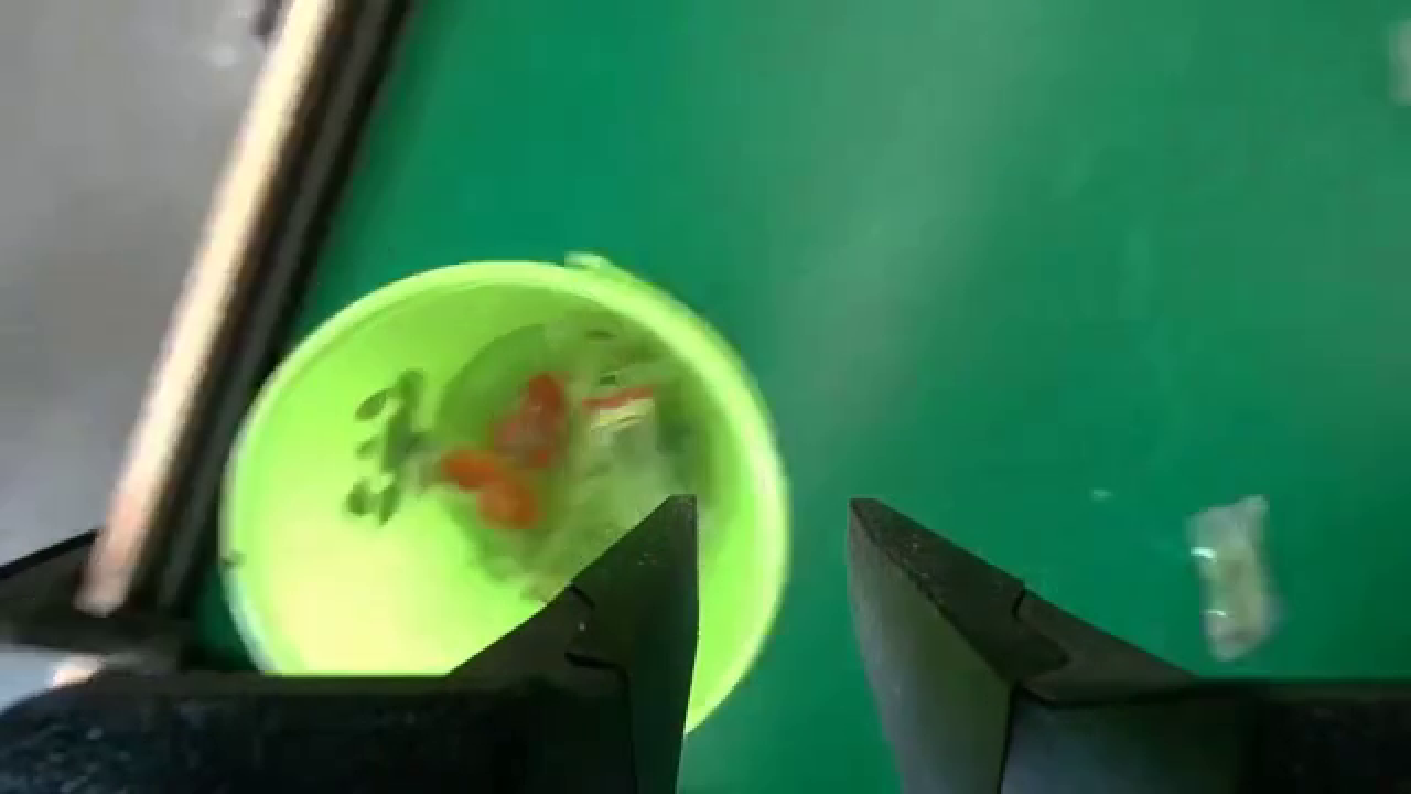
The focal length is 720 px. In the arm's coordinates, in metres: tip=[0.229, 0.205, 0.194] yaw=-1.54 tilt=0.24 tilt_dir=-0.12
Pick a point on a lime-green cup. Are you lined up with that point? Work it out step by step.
Lime-green cup: at (364, 596)
Where the gripper would land: (738, 438)
Error right in the picture ≈ -0.120 m
Error up in the picture ≈ -0.056 m
Picture right, in the arm's axes = (cos(yaw), sin(yaw)) = (cos(-1.54), sin(-1.54)) = (0.031, -1.000)
Picture up, in the arm's axes = (-sin(yaw), cos(yaw)) = (1.000, 0.031)
Move = error right * picture right + error up * picture up = -0.120 * (0.031, -1.000) + (-0.056) * (1.000, 0.031) = (-0.060, 0.118) m
Goal = tip + move = (0.229, 0.205) + (-0.060, 0.118) = (0.169, 0.323) m
Distance to move = sqrt((-0.060)^2 + 0.118^2) = 0.132 m
Lined up (within 0.02 m)? 0.132 >= 0.02, so no
